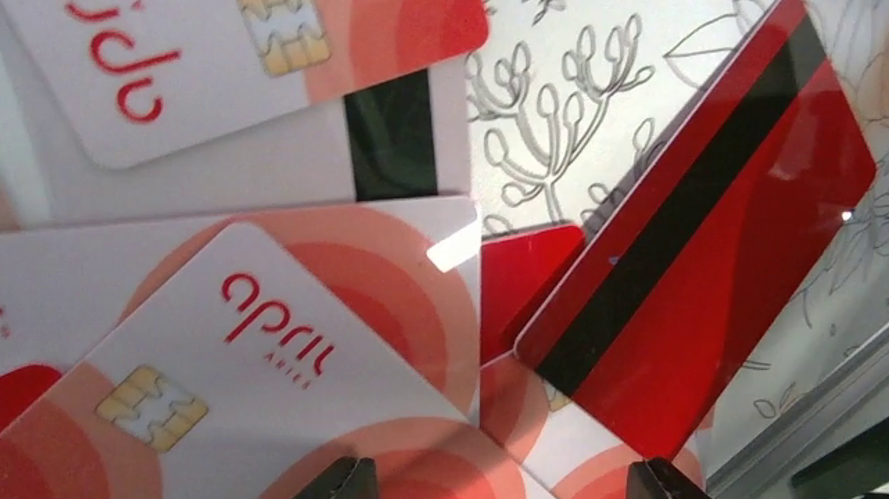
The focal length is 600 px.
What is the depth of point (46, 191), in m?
0.069
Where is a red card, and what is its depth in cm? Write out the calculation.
Pixel: (640, 337)
Opposite edges: (586, 410), (837, 80)
Apparent span = sqrt((837 - 586)**2 + (410 - 80)**2) = 415 px
Real span ~ 8.5 cm
Distance from the camera = focal length * real span / apparent span = 600 * 8.5 / 415 = 12.3 cm
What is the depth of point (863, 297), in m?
0.151
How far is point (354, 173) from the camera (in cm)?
8.4
